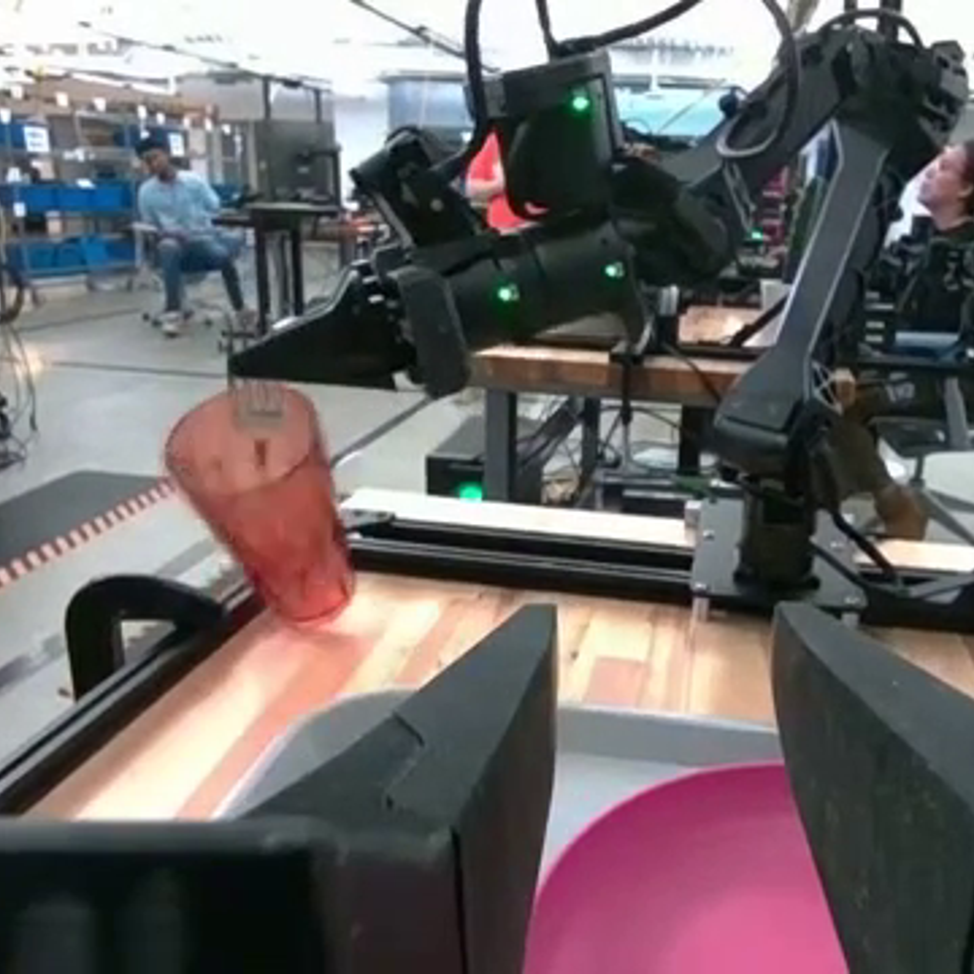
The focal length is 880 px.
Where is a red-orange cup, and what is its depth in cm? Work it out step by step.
Pixel: (244, 455)
Edge pixels: (223, 542), (329, 463)
Apparent span = sqrt((329 - 223)^2 + (542 - 463)^2) = 132 px
True span: about 7.4 cm
Depth = focal length * true span / apparent span = 880 * 7.4 / 132 = 49.3 cm
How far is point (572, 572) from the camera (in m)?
0.671
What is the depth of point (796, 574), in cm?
64.1
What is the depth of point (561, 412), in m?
2.398
